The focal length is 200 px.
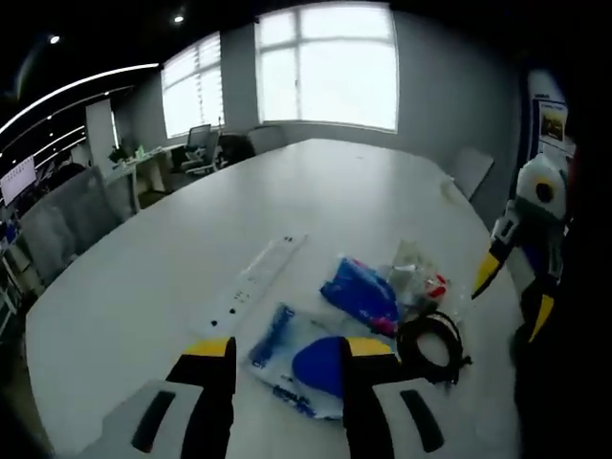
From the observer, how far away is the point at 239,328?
264 millimetres

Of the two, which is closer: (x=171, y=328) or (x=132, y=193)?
(x=171, y=328)

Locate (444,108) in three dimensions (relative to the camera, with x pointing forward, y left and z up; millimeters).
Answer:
(1224, -1369, 1251)

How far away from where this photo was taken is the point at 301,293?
0.312 meters

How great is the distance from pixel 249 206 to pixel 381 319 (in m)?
0.449

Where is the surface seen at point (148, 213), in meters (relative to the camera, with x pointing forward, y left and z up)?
(0.599, 0.557, 0.103)

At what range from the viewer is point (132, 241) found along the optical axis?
45.9cm

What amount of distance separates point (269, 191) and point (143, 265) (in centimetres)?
42.4

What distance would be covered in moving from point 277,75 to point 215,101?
1126mm

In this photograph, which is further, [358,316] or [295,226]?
[295,226]

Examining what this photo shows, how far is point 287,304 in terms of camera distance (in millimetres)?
295

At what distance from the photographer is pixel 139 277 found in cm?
34.3

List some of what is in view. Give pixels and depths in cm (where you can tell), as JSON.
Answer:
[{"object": "black cable coil", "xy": [432, 339]}, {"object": "long white power strip", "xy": [256, 278], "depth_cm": 33.8}, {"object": "blue wrapped pack", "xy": [360, 292], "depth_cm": 28.2}, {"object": "white counter", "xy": [152, 287], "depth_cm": 32.3}, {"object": "red label", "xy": [440, 294], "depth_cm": 24.0}]

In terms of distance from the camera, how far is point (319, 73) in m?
1.584

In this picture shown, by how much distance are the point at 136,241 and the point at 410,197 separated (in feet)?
2.810

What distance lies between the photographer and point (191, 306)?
0.960 ft

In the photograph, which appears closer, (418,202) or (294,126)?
(418,202)

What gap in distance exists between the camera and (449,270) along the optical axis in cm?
31.8
